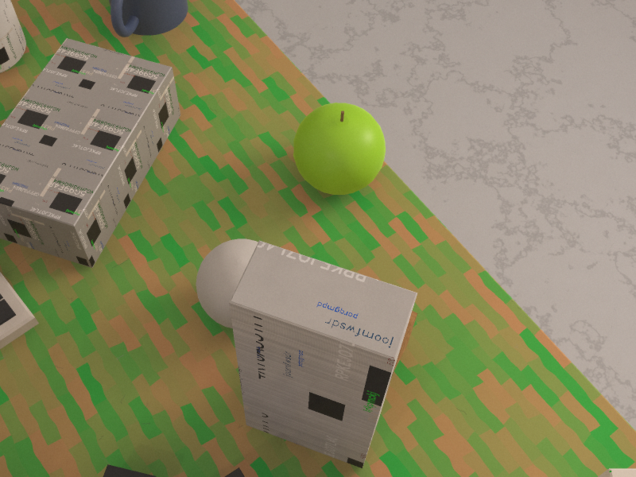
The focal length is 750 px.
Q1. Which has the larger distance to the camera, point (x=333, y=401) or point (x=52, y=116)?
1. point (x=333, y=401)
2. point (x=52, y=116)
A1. 2

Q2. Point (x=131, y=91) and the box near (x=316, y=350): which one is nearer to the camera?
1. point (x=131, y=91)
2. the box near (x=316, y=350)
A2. 2

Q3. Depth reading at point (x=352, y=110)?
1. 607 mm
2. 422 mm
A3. 1

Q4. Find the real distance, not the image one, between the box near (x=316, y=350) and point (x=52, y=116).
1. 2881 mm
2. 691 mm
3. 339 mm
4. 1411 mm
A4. 3

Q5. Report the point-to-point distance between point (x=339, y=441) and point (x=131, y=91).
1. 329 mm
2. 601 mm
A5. 1

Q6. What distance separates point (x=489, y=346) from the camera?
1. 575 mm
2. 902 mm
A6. 1

